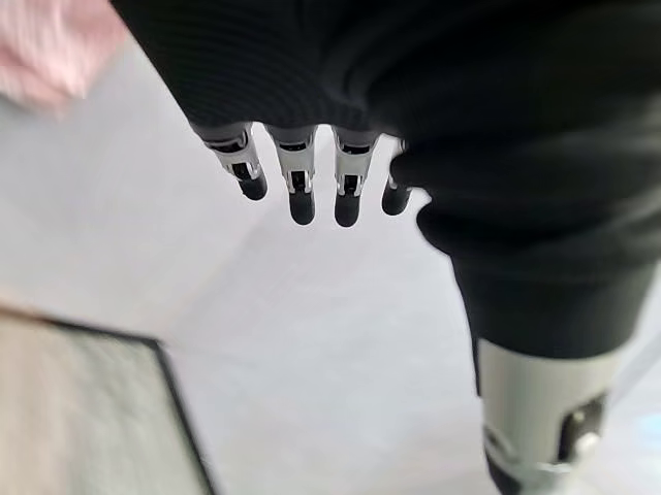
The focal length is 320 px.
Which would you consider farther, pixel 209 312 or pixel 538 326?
pixel 209 312

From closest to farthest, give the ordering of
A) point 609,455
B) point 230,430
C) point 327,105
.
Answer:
point 327,105, point 609,455, point 230,430

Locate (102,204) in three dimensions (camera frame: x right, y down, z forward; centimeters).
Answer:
(-62.2, -16.5, 86.2)

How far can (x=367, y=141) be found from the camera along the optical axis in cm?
14.0

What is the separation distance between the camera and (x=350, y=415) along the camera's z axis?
0.788m

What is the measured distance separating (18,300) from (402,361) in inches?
40.14

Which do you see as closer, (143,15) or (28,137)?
(143,15)

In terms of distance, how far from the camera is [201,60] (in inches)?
2.83

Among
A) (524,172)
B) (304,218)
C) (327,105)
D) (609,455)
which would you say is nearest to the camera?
(524,172)

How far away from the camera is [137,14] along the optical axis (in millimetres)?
65

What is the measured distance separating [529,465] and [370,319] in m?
0.792

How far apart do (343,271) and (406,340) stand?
28.4 cm

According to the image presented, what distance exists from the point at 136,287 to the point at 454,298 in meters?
0.976

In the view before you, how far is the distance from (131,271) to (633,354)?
1.289 m

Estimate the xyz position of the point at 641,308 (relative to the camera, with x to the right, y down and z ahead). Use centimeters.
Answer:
(6.5, 0.9, 7.0)

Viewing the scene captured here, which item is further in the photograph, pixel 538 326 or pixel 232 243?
pixel 232 243

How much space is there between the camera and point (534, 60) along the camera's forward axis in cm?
4.6

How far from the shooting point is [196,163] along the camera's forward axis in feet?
3.146

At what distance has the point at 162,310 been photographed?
1169mm

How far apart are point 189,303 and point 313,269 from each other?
1.639ft

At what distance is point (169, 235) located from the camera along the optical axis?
1.030 m

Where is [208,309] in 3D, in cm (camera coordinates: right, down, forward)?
(-45.0, 15.0, 112.8)

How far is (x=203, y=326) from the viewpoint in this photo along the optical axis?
1.100 metres
